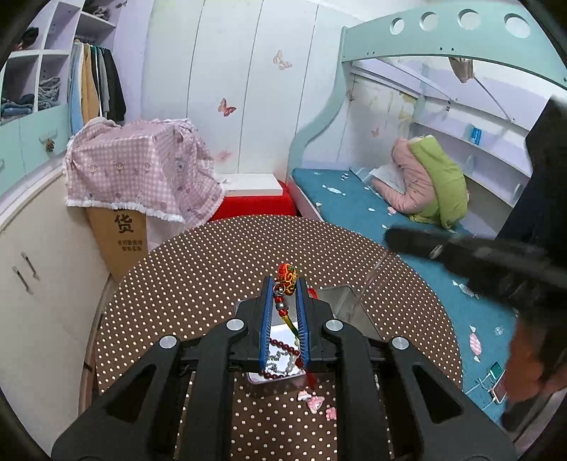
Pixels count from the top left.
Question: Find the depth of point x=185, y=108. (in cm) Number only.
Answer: 120.8

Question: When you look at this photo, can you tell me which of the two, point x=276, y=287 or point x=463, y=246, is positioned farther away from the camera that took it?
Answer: point x=276, y=287

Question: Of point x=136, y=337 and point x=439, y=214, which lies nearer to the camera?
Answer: point x=136, y=337

